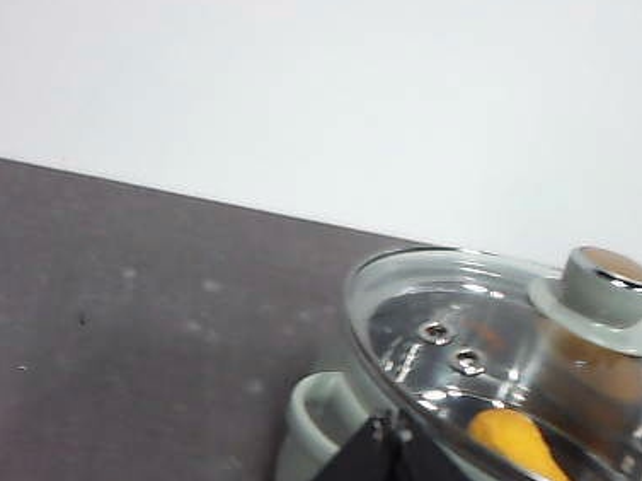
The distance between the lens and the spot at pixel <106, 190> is 30.4 inches.
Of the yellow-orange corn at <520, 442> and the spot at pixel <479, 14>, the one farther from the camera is the spot at pixel <479, 14>.
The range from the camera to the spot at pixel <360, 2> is 30.3 inches.
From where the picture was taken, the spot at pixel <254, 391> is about 20.7 inches away.
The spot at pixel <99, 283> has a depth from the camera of 23.8 inches.
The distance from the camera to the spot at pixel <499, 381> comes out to 17.2 inches.
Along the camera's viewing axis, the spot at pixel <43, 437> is 17.0 inches out.
